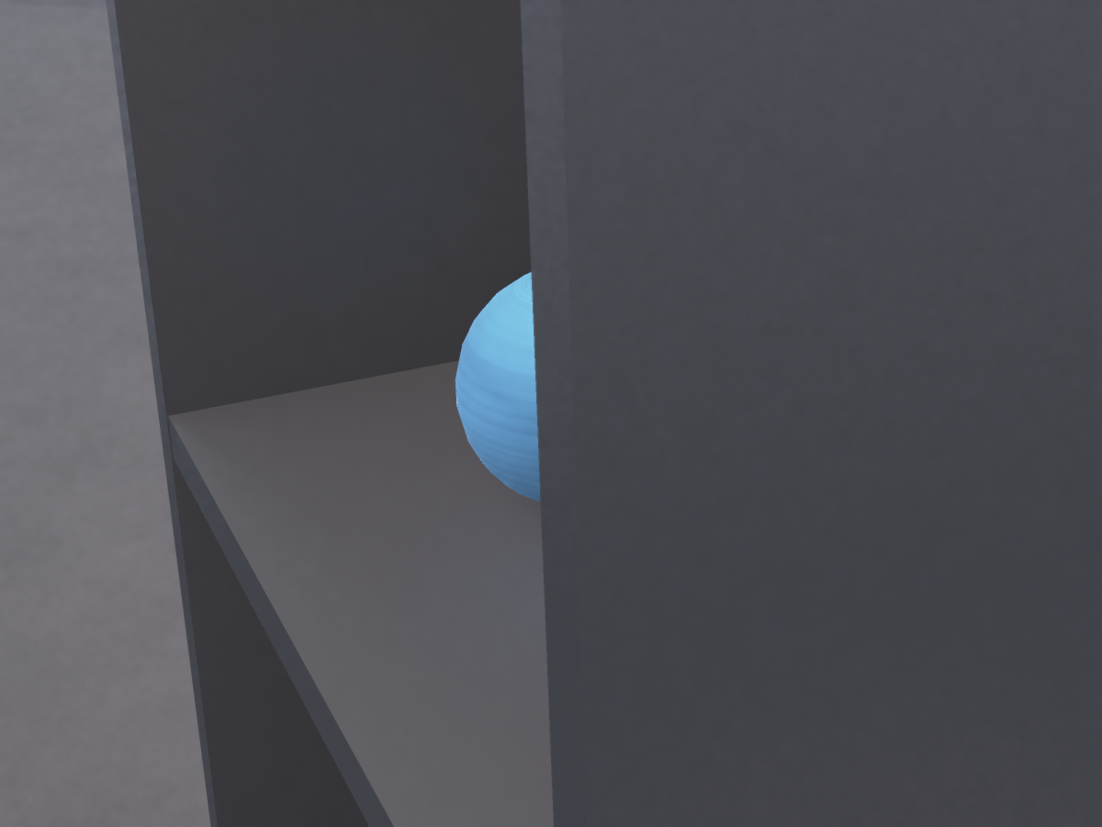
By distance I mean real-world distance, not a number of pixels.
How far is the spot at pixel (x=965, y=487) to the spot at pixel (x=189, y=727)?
615 mm
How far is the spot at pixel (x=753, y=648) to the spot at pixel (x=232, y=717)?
338 mm
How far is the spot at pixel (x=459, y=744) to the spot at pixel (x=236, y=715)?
195 mm
